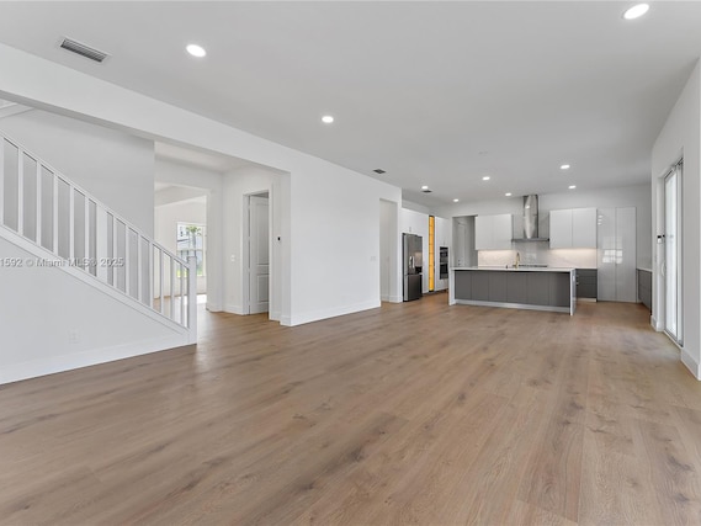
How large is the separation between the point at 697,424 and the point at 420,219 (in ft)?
26.2

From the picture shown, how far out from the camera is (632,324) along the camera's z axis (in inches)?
216

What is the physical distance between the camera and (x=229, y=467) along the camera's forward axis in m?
1.85

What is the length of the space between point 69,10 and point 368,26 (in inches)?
86.3

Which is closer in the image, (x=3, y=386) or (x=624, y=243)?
(x=3, y=386)

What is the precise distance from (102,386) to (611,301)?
10.3 m

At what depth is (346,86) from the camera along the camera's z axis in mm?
3530

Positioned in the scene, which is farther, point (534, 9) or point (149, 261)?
point (149, 261)

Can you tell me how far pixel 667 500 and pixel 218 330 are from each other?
5.22 m

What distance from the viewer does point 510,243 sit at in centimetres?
962

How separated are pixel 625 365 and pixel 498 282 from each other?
167 inches

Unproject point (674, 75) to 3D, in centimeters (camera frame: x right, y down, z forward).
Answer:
(315, -182, 321)

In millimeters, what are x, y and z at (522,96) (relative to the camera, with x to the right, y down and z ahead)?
(1889, -1817, 3661)

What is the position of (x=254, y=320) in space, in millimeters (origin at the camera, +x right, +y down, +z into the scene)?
(-1734, 1051, 6212)

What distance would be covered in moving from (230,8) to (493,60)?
2.20 metres

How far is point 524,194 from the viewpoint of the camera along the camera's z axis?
9.20m

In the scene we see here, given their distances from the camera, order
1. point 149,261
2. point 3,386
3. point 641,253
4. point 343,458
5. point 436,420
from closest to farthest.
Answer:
point 343,458 → point 436,420 → point 3,386 → point 149,261 → point 641,253

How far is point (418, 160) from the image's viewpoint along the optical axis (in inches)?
245

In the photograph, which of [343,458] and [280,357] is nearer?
[343,458]

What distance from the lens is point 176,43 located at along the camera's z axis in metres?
2.85

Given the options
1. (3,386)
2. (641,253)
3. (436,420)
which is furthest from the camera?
(641,253)

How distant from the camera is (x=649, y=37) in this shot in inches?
104

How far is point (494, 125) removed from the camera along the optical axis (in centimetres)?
448
